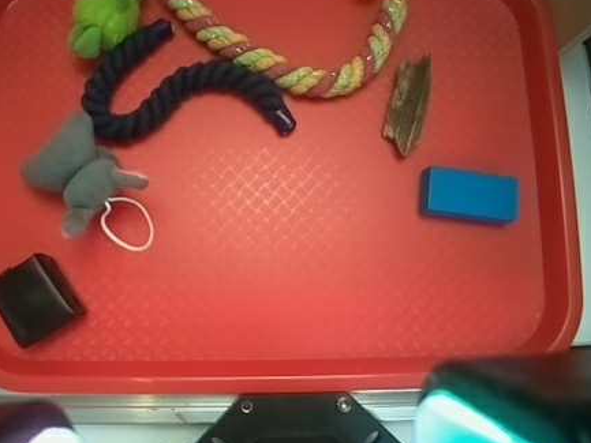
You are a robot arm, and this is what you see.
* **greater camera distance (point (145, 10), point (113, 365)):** point (145, 10)
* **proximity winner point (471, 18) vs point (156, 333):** point (156, 333)
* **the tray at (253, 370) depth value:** 27.2 cm
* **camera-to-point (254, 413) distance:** 26.4 cm
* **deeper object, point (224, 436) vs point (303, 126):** point (303, 126)
